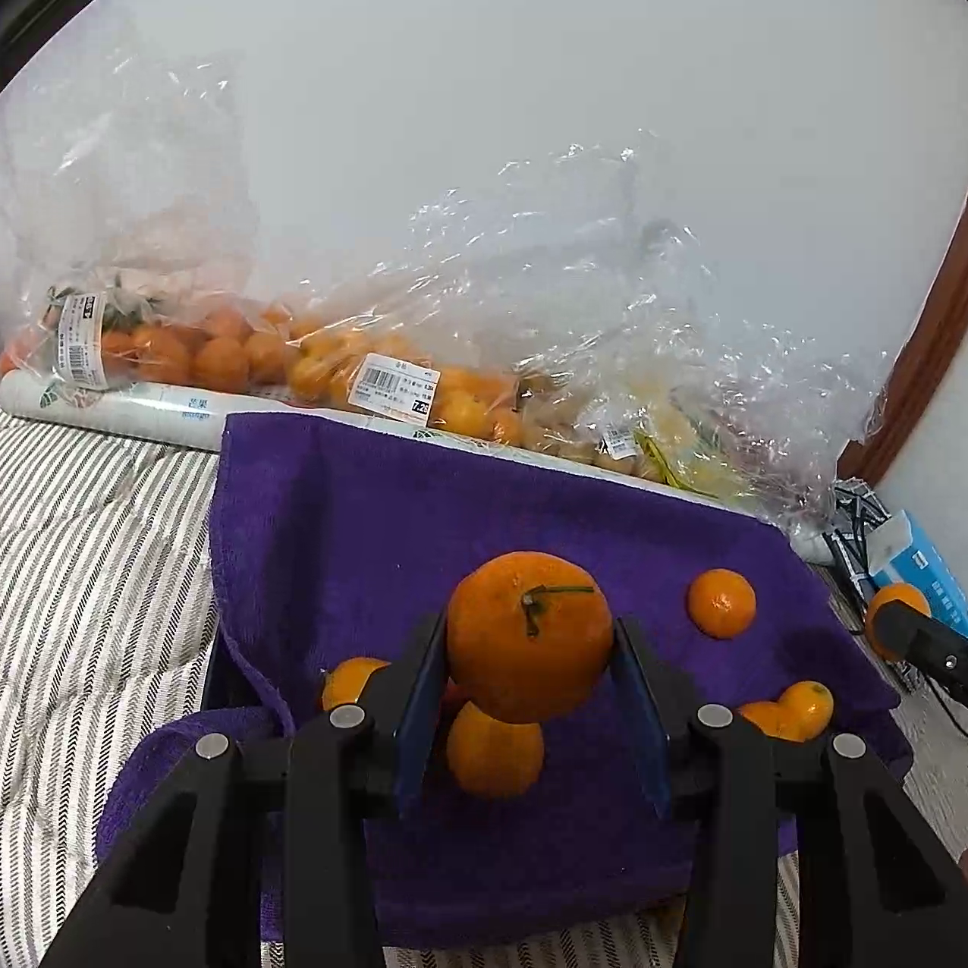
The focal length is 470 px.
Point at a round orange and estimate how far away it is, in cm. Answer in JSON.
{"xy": [530, 620], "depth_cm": 9.8}
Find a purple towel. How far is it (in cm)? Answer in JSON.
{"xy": [328, 520], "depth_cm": 19.9}
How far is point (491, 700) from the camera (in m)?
0.101
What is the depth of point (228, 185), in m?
0.167
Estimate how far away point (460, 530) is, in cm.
23.4
